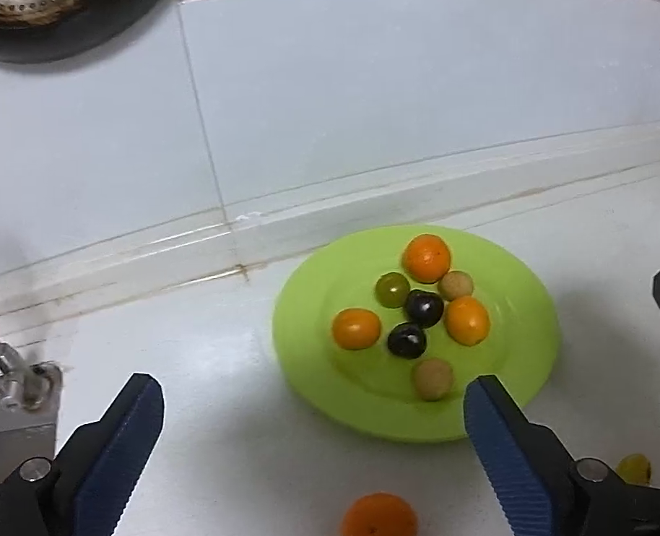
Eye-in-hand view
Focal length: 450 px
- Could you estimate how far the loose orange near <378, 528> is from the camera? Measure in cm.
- 19.6 centimetres
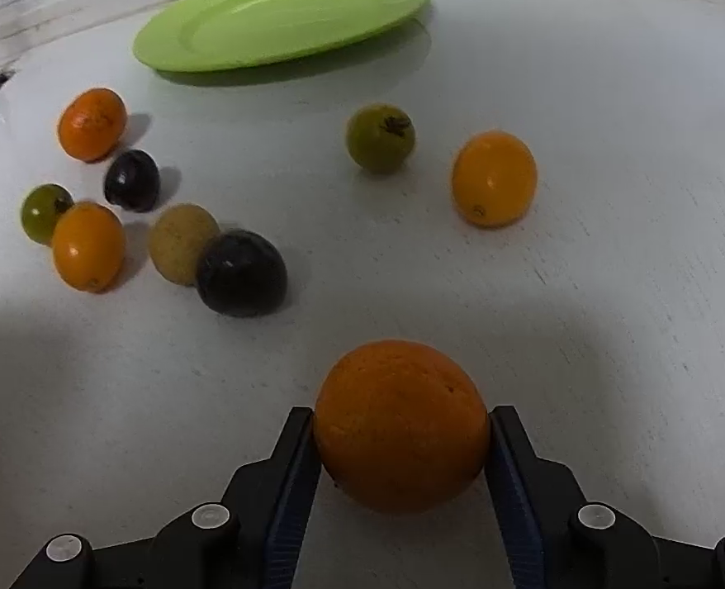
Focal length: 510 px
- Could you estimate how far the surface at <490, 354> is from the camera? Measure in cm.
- 15.0 centimetres
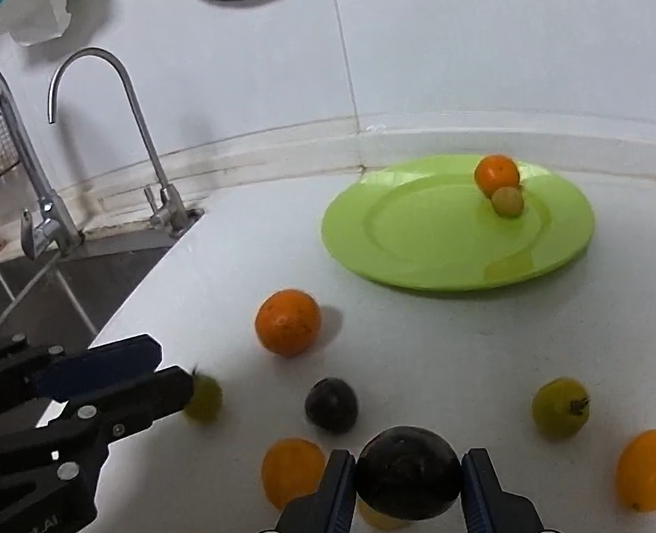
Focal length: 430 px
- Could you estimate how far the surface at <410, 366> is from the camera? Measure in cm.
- 22.9 centimetres
